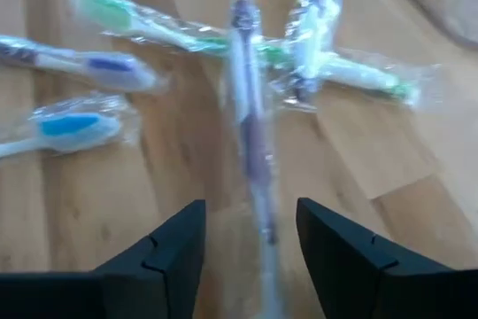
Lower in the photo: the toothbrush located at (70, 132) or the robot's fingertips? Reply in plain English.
The robot's fingertips are lower in the photo.
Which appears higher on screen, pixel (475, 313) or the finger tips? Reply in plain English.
In the 2D image, the finger tips appear higher than pixel (475, 313).
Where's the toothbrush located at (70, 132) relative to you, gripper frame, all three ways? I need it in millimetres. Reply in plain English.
76 millimeters left, 25 millimeters up and 17 millimeters forward from the fingertips.
